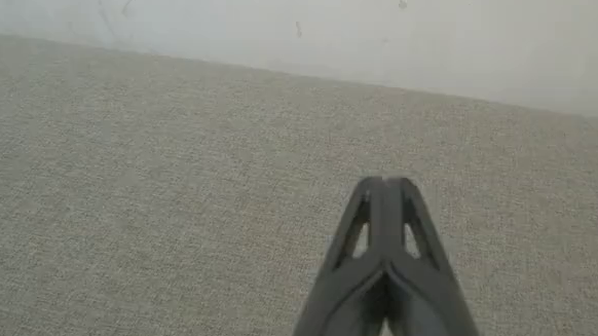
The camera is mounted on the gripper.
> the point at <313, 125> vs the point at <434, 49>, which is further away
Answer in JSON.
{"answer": "point at <434, 49>"}
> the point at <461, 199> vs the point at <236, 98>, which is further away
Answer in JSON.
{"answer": "point at <236, 98>"}
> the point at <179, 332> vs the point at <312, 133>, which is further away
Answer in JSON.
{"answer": "point at <312, 133>"}
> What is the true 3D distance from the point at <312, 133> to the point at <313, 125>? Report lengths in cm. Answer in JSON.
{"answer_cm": 1.0}
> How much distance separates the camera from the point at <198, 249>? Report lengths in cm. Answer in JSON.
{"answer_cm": 30.4}
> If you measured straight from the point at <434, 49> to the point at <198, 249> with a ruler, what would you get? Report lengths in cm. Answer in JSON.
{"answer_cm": 37.7}
